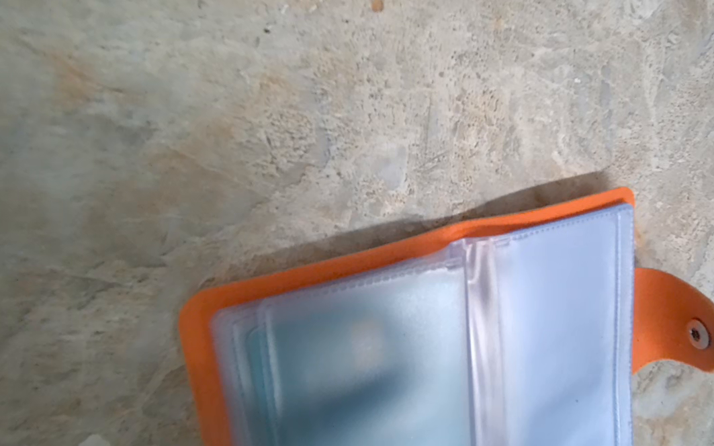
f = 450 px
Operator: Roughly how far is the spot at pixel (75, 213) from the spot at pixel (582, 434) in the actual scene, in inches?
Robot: 6.5 in
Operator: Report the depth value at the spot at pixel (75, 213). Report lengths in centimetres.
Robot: 10.0 cm
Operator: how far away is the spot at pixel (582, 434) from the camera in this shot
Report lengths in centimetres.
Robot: 15.2 cm
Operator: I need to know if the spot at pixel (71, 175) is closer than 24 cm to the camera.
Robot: yes
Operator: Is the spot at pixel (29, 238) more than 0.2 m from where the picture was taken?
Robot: no
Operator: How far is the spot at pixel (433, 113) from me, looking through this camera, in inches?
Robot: 5.0 in
